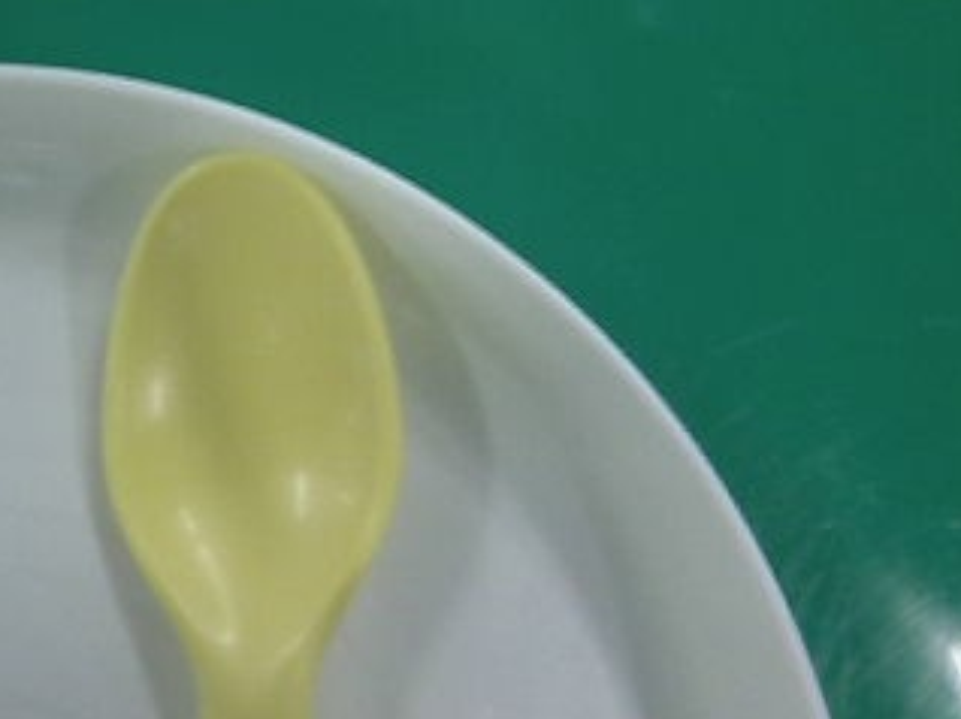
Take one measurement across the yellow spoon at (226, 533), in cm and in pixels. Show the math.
Physical span ≈ 3.0 cm
Opposite edges: (119, 533), (385, 533)
Apparent span = 385 − 119 = 266 px
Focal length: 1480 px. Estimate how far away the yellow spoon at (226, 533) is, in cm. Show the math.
Depth = focal length × physical span / apparent span = 1480 × 3.0 / 266 = 16.7 cm
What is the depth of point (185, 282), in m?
0.17
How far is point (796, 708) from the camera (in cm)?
16.0
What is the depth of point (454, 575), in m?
0.17
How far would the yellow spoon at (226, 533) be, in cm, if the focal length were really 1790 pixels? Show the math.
Depth = focal length × physical span / apparent span = 1790 × 3.0 / 266 = 20.2 cm
